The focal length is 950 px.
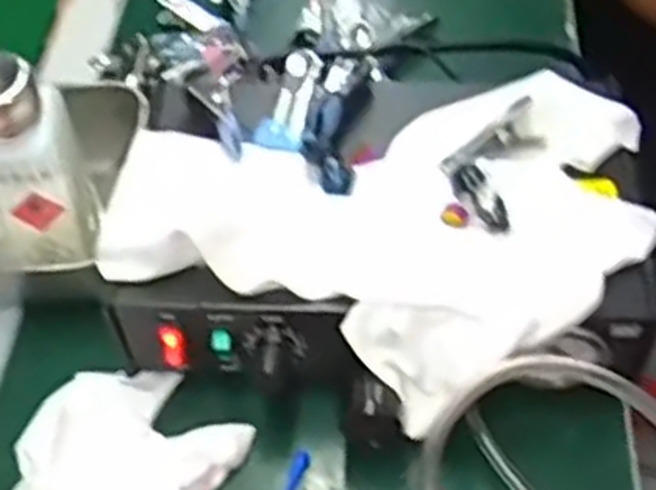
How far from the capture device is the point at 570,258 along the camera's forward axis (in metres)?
0.405

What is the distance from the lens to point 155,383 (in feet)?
1.465

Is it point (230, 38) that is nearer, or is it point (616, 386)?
point (616, 386)

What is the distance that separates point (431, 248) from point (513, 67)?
7.70 inches

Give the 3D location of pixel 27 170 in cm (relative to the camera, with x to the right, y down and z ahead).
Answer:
(-13.1, -3.2, 41.6)

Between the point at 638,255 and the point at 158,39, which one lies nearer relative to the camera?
the point at 638,255

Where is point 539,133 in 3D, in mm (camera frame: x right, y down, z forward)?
(100, -52, 459)

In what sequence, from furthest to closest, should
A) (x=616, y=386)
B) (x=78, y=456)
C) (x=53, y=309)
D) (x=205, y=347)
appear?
1. (x=53, y=309)
2. (x=205, y=347)
3. (x=78, y=456)
4. (x=616, y=386)

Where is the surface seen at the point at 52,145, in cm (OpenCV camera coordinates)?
(-12.2, -4.3, 42.2)

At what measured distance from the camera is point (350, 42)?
57.4cm

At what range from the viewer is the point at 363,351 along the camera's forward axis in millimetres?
406

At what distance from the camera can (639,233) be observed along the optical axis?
0.412m

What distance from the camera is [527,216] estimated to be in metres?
0.418

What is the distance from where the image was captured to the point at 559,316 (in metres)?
0.400

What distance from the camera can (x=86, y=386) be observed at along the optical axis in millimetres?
438

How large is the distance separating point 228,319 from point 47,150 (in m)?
0.110

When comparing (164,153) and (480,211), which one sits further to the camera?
(164,153)

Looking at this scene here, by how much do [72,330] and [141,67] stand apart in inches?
7.34

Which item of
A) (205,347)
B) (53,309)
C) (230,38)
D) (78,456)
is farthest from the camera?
(230,38)

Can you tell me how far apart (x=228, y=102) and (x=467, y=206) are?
13.0cm

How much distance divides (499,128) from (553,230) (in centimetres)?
6.0

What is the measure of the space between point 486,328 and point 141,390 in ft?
0.531

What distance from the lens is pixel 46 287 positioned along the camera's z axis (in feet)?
1.605
